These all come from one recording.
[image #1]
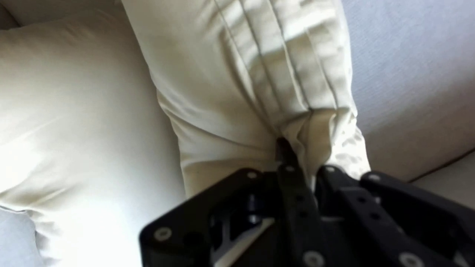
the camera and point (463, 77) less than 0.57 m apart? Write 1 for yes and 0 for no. 1
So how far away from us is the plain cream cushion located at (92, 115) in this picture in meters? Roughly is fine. 0.23
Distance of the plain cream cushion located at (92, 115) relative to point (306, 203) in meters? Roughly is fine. 0.20
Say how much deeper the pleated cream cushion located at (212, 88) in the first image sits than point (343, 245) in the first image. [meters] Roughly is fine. 0.07
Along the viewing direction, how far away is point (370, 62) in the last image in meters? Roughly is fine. 0.31
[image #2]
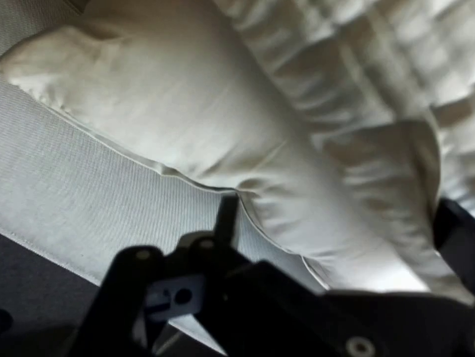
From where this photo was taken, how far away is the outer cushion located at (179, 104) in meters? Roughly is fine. 0.21
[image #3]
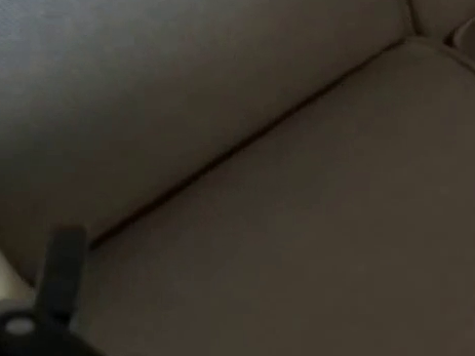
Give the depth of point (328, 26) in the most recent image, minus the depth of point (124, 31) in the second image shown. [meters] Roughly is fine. 0.30
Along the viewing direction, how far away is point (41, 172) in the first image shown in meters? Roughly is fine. 0.23
